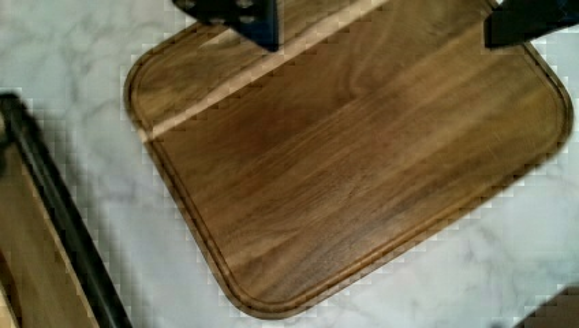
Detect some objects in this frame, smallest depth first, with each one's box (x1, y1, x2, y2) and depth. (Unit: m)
wooden tray with black edge: [0, 93, 132, 328], 0.372 m
wooden cutting board: [126, 0, 572, 318], 0.416 m

